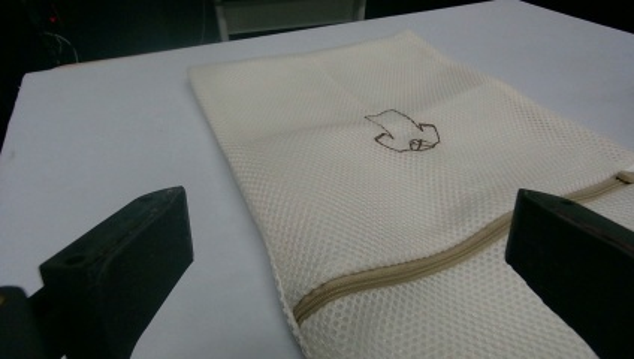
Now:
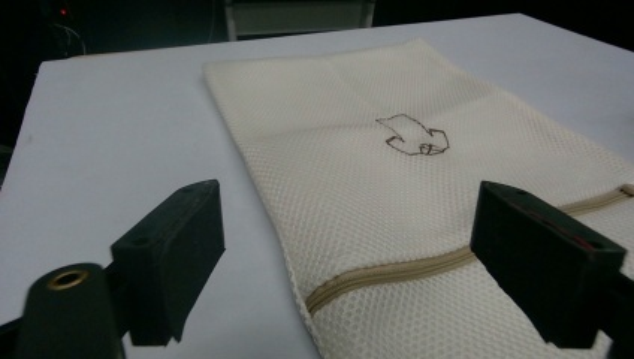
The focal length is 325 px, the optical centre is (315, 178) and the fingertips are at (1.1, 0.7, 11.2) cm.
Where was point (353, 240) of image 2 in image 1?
[340, 245]
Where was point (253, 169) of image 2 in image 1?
[238, 175]
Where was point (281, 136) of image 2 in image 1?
[267, 139]
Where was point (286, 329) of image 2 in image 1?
[274, 340]
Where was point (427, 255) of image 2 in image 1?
[417, 256]
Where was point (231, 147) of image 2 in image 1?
[217, 153]
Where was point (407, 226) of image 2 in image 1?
[396, 227]
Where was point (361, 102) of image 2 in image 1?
[349, 99]
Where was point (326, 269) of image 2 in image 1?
[312, 277]
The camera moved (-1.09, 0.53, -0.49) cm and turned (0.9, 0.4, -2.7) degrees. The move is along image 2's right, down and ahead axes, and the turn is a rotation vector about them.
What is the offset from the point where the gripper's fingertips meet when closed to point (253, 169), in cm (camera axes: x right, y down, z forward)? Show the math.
Match in image 1: (238, 175)
Lens distortion: small
With the camera's turn undone = (238, 175) rotated by (-0.9, -0.4, 2.7) degrees = (236, 176)
Disparity in x = 236 - 253 = -17 px
Pixels from centre = 236 - 315 = -79 px
Depth = (focal length × move right - pixels from centre × move ahead) / disparity = (325 × (-1.09) - (-79) × (-0.49)) / (-17) = (-354.25 - 38.71) / (-17) = -392.96 / (-17) = 23.1 cm
Right of the camera = (x - centre x) × depth / focal length = (253 - 315) × 23.1 / 325 = -4.4 cm
Down from the camera = (y - centre y) × depth / focal length = (169 - 178) × 23.1 / 325 = -0.6 cm
Offset = (right, down, depth) - fingertips = (-4.4, -0.6, 23.1) - (1.1, 0.7, 11.2) = (-5.5, -1.3, 11.9) cm
Between the fingers? no
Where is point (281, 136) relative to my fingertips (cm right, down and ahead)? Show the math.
Match in image 1: (267, 139)
Lens distortion: small
With the camera's turn undone = (267, 139) rotated by (-0.9, -0.4, 2.7) degrees = (267, 142)
Disparity in x = 267 - 281 = -14 px
Pixels from centre = 267 - 315 = -48 px
Depth = (focal length × move right - pixels from centre × move ahead) / disparity = (325 × (-1.09) - (-48) × (-0.49)) / (-14) = (-354.25 - 23.52) / (-14) = -377.77 / (-14) = 27.0 cm
Right of the camera = (x - centre x) × depth / focal length = (281 - 315) × 27.0 / 325 = -2.8 cm
Down from the camera = (y - centre y) × depth / focal length = (136 - 178) × 27.0 / 325 = -3.5 cm
Offset = (right, down, depth) - fingertips = (-2.8, -3.5, 27.0) - (1.1, 0.7, 11.2) = (-3.9, -4.2, 15.8) cm
Between the fingers? no
